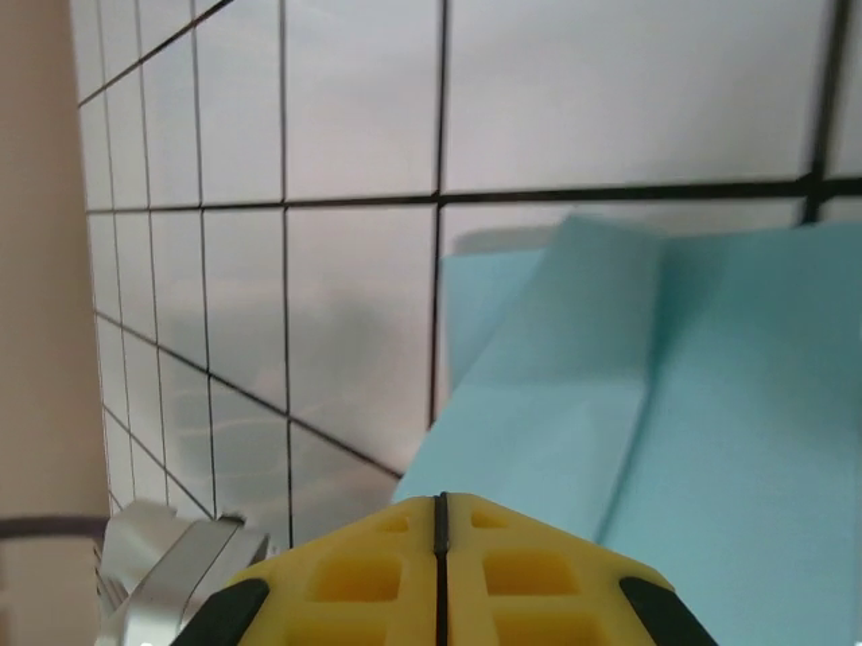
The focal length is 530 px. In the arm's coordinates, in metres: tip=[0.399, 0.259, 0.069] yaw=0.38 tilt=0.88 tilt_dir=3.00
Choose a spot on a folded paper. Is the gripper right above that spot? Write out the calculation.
Folded paper: at (727, 404)
Going straight down, the gripper lands at: (609, 452)
Gap right in the picture: about 0.027 m
Gap up in the picture: about 0.016 m
Picture right, in the arm's axes = (cos(yaw), sin(yaw)) = (cos(0.38), sin(0.38)) = (0.929, 0.371)
Picture up, in the arm's axes = (-sin(yaw), cos(yaw)) = (-0.371, 0.929)
Move = gap right * picture right + gap up * picture up = 0.027 * (0.929, 0.371) + 0.016 * (-0.371, 0.929) = (0.019, 0.025) m
Goal = tip + move = (0.399, 0.259) + (0.019, 0.025) = (0.418, 0.284) m
Distance to move = sqrt(0.019^2 + 0.025^2) = 0.031 m
Lined up (within 0.02 m)? 0.031 >= 0.02, so no
